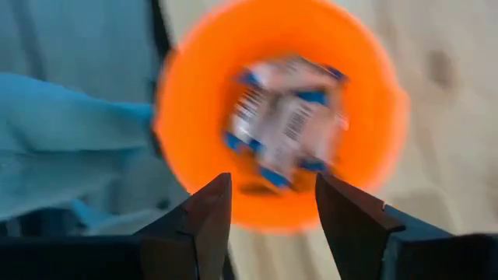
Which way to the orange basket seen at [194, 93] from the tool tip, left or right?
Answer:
left
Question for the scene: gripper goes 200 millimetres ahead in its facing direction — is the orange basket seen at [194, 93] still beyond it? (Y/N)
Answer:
N
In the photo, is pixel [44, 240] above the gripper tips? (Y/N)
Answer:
N
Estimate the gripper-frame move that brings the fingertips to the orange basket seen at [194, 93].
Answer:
56 millimetres left, 21 millimetres up and 100 millimetres forward
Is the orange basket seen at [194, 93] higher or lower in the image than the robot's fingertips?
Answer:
higher
